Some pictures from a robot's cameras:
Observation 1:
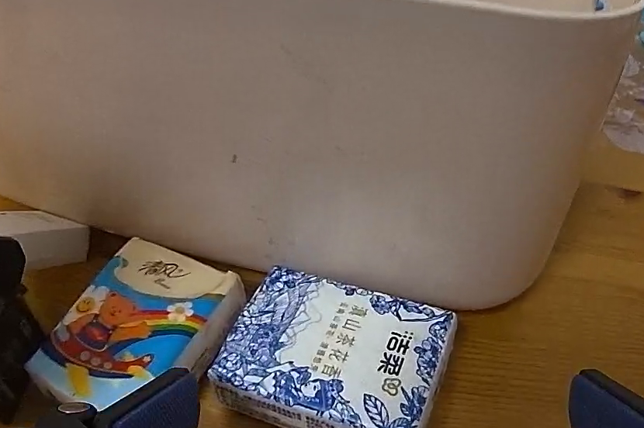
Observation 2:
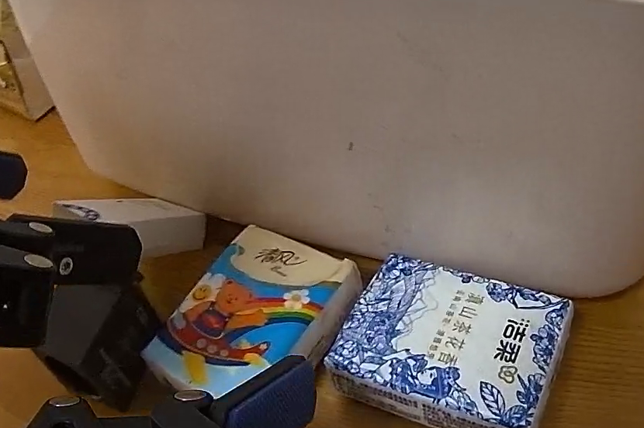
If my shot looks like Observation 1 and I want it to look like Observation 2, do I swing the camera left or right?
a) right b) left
b)
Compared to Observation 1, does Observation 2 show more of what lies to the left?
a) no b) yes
b)
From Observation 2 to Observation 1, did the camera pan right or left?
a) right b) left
a)
